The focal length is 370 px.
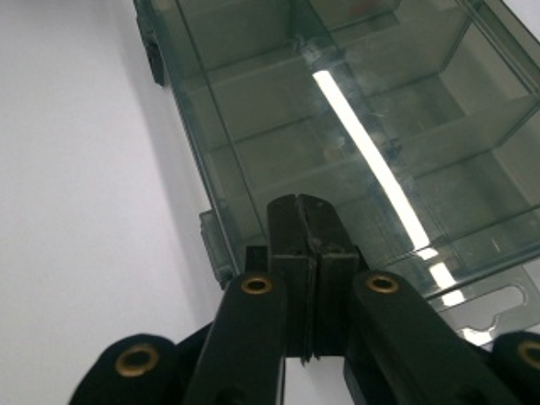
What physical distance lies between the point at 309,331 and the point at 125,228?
0.371ft

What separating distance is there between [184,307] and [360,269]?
0.308 ft

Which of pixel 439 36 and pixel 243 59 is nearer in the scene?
pixel 439 36

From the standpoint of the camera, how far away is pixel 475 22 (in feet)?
0.513

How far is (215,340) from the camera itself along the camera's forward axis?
0.057 m

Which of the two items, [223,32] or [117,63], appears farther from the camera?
[117,63]

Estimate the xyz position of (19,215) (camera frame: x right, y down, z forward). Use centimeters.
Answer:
(-11.7, 0.6, 16.9)

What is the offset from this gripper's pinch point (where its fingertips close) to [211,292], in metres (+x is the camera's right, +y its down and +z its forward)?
(-0.032, 0.031, 0.041)

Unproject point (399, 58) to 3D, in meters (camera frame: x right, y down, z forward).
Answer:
(0.059, -0.066, 0.169)

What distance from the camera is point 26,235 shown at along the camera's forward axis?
165mm

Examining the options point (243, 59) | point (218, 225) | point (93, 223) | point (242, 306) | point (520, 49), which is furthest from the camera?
point (243, 59)

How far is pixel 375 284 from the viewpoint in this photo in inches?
2.86

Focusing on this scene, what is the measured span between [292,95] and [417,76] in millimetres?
71

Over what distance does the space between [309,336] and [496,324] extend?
106mm

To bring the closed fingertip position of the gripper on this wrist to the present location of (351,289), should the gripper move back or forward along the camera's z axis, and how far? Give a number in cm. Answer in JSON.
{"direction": "back", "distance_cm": 4.2}

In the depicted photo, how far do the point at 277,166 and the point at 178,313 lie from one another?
3.11 inches

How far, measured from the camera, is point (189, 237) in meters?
0.163

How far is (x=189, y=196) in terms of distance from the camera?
170 millimetres

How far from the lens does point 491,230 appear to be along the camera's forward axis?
15.9 centimetres

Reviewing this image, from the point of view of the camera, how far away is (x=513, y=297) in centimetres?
15.1

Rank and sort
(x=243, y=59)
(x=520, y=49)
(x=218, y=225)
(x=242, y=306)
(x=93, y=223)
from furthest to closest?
(x=243, y=59)
(x=93, y=223)
(x=520, y=49)
(x=218, y=225)
(x=242, y=306)

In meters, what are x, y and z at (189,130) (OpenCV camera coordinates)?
(-0.030, -0.027, 0.138)

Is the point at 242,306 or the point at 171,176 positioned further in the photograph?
the point at 171,176

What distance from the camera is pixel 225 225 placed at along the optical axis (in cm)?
10.3

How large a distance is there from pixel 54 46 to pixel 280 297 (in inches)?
8.60

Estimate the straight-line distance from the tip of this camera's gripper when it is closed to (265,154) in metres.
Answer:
0.072

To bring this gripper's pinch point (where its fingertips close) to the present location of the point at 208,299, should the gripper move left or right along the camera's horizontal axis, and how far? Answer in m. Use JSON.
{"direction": "left", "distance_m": 0.033}
